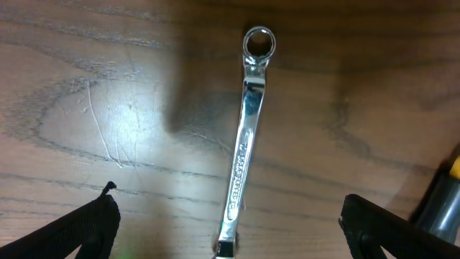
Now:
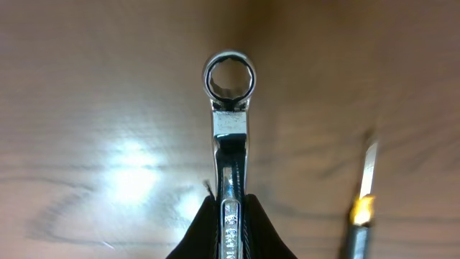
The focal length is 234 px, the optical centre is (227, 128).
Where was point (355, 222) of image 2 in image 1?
[458, 178]
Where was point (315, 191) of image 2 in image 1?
[409, 128]
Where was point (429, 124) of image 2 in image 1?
out of view
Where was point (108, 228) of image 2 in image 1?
[118, 138]
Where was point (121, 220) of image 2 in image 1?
[138, 129]
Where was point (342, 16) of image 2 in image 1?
out of view
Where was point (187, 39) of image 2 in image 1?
out of view
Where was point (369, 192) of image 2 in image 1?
out of view
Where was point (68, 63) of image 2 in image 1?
out of view
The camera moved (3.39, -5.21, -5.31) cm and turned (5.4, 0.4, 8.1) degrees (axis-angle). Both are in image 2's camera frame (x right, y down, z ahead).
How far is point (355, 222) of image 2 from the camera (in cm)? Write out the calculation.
Same point in image 1: (458, 178)
Lens distortion: small
With the camera's turn undone = (458, 178) rotated by (-5.4, -0.4, -8.1) degrees = (465, 167)
Parallax in x = 465 - 355 = 110 px
Pixels from centre = 465 - 227 = 238 px
Depth = (focal length · move right - pixels from centre · move ahead) / parallax = (234 · 3.39 - 238 · (-5.31)) / 110 = (793.26 - (-1263.78)) / 110 = 2057.04 / 110 = 18.7 cm
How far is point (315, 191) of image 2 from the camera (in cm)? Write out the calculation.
Same point in image 1: (409, 128)
Lens distortion: small
With the camera's turn undone = (409, 128) rotated by (-5.4, -0.4, -8.1) degrees = (406, 125)
Parallax in x = 406 - 315 = 91 px
Pixels from centre = 406 - 227 = 179 px
Depth = (focal length · move right - pixels from centre · move ahead) / parallax = (234 · 3.39 - 179 · (-5.31)) / 91 = (793.26 - (-950.49)) / 91 = 1743.75 / 91 = 19.2 cm
